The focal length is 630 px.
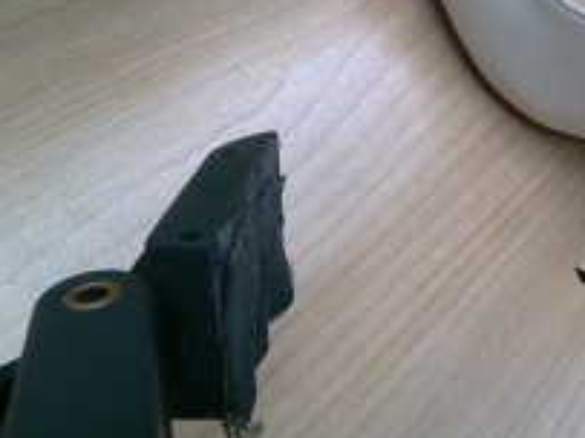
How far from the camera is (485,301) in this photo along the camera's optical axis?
0.17m

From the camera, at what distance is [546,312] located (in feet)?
0.56

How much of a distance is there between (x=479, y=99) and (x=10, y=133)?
128 mm

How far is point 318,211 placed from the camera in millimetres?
164

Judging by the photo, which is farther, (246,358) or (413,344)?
(413,344)

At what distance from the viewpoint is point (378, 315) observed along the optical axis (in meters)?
0.16

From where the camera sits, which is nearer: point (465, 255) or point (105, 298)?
point (105, 298)

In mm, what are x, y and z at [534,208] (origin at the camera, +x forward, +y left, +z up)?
(178, -72, 3)

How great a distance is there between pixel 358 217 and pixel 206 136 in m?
0.04

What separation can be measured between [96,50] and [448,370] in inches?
4.75

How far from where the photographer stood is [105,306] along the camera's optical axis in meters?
0.07

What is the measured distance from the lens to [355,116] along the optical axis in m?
0.17

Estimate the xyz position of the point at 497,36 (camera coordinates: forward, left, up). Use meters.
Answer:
(0.168, -0.058, 0.052)

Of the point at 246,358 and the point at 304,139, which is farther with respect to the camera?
the point at 304,139

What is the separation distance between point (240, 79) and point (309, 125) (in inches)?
0.88

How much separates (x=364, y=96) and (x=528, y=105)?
4.8cm

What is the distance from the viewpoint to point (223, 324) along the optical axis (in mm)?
78

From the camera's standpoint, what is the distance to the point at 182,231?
0.08 meters

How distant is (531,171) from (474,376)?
0.06 m

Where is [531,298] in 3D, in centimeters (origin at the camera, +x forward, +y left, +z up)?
(17.0, -6.7, -2.2)

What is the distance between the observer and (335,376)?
15.3 centimetres
